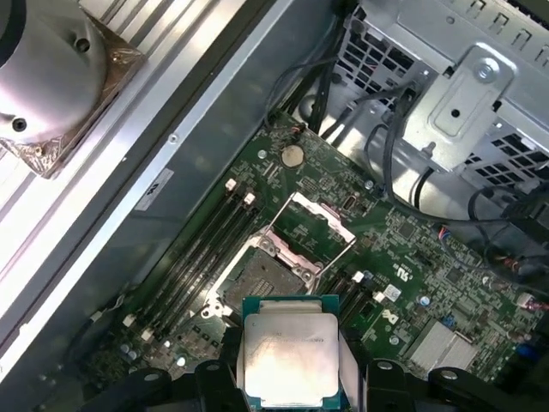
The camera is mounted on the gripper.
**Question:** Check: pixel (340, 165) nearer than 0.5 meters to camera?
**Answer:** yes

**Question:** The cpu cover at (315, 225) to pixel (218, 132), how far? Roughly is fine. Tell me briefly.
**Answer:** Roughly 0.13 meters in a straight line.

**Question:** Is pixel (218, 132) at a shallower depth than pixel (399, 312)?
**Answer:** yes

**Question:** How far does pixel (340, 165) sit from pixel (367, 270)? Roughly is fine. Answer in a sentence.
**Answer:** They're about 0.10 meters apart.

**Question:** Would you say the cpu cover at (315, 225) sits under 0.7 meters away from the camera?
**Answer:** yes

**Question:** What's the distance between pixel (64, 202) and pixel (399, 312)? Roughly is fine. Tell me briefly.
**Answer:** About 0.34 meters, straight-line.

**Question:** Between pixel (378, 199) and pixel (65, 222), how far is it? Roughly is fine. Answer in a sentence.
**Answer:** It's about 0.30 meters.

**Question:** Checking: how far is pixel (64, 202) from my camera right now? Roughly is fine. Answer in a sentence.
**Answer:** It's about 0.34 meters away.

